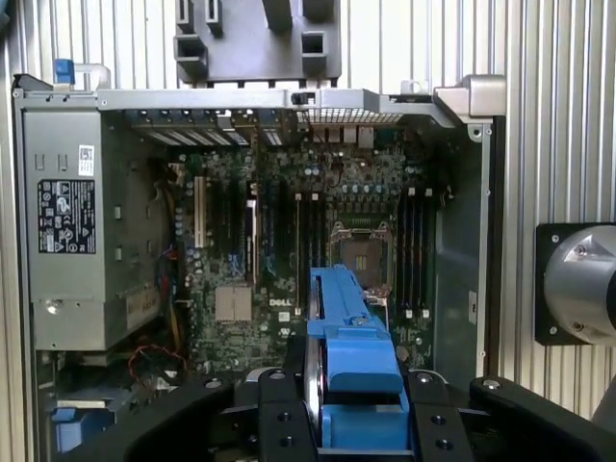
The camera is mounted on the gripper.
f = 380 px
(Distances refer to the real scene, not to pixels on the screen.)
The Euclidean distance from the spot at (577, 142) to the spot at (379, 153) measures 26.1 cm.
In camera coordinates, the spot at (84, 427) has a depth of 34.9 cm.
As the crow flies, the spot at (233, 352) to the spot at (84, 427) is 17.5 cm.
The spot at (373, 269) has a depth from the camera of 46.8 cm.
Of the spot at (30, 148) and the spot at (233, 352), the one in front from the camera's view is the spot at (30, 148).
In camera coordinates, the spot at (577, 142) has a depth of 48.0 cm.
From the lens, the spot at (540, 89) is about 47.6 cm away.
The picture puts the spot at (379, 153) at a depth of 46.0 cm.
